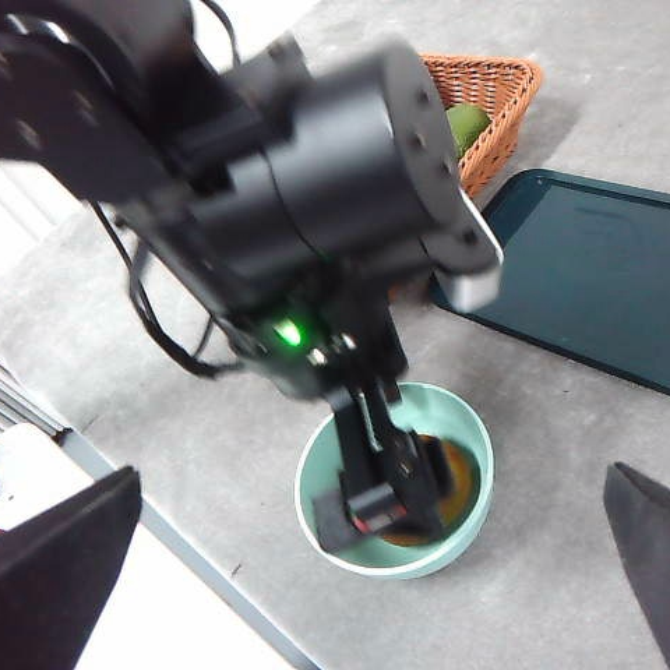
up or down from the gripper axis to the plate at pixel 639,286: down
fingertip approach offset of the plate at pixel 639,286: 32 cm
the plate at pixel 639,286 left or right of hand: right
